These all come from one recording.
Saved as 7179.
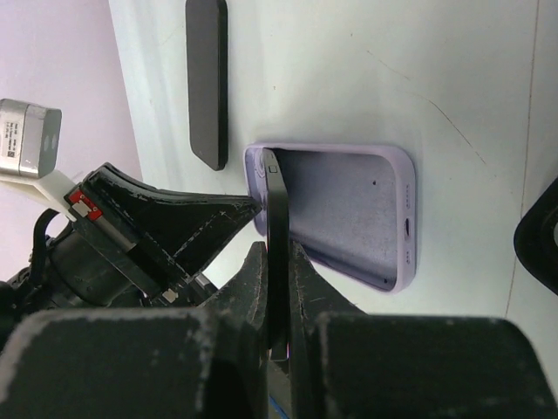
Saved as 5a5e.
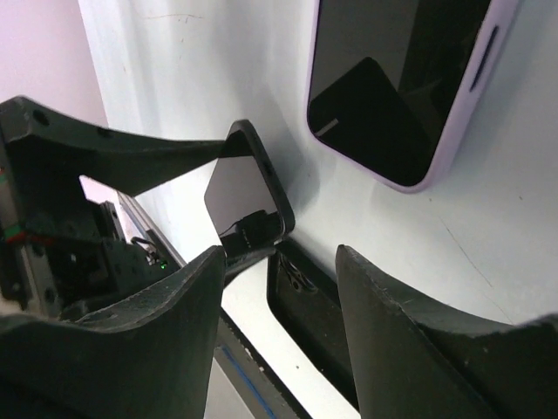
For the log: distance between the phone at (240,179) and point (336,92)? 8.9 cm
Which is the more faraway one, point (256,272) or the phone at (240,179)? Point (256,272)
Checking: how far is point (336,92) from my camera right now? 15.6 cm
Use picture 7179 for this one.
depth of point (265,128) 26.4 cm
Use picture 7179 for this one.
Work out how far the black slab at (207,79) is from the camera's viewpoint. 30.9 cm
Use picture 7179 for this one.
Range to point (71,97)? 65.2 cm
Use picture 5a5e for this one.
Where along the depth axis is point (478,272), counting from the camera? 13.8 cm
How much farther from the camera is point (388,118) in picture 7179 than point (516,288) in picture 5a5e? 3.9 cm
